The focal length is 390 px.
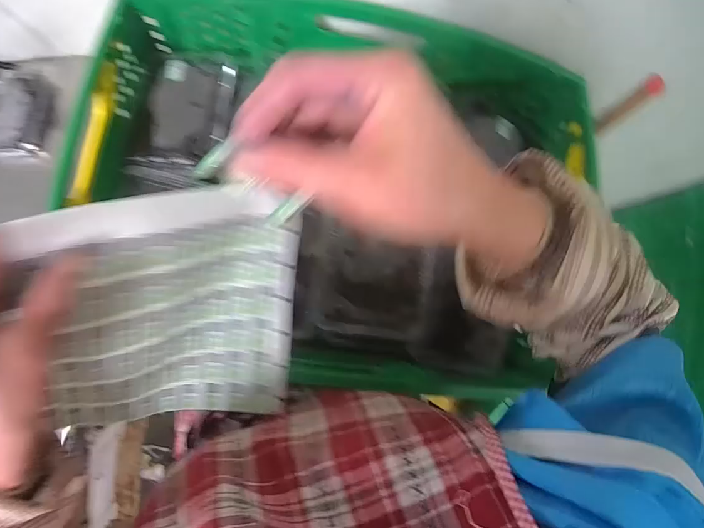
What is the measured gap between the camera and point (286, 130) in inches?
6.79

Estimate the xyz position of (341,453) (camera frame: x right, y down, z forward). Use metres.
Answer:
(-0.002, 0.117, 0.221)

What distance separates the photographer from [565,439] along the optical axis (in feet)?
0.559

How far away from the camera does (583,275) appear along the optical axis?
18.4 cm

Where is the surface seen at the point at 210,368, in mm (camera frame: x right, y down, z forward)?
(-113, 87, 293)

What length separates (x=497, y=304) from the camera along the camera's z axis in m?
0.218

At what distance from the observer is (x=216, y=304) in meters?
0.278

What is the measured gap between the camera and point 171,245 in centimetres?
21.6

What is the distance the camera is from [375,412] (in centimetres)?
26.1

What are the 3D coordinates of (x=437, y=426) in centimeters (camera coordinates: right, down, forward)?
(5.9, 10.2, 23.0)

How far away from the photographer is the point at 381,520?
0.180 m

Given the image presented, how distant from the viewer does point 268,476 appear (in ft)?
0.728
